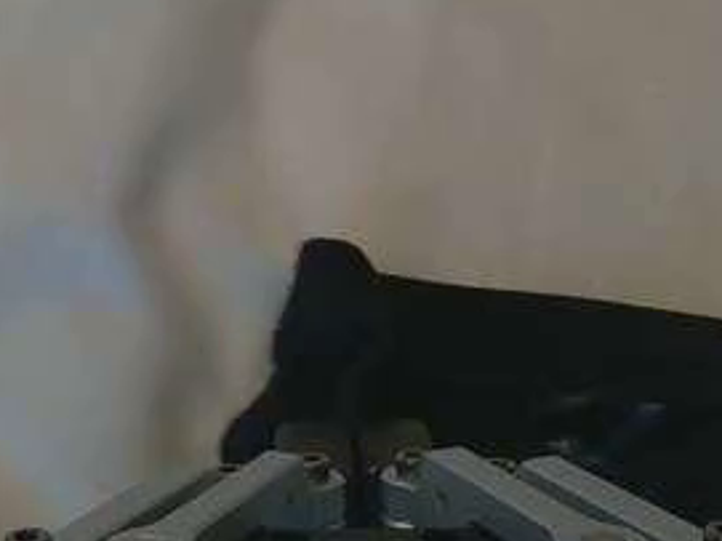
Let me know the depth of the point at (704, 67). Use centimetres. Tell me briefly.
It's roughly 32.7 cm from the lens.
Find the depth of the point at (440, 78). Use centimetres. Tell me briefly.
It's about 29.2 cm away.
Give me the depth of the point at (683, 46). Use centimetres. Tell me briefly.
It's roughly 32.8 cm from the lens.
Which one is closer up, the point at (414, 515) or the point at (46, 331)? Tell me briefly.
The point at (414, 515) is nearer.
Determine whether the point at (411, 73) is positioned at a distance of less than 12 cm from the camera. (yes/no)
no
How far does the camera sit from the point at (374, 465) (centimetres)? Tell me briefly.
Approximately 18.4 cm.
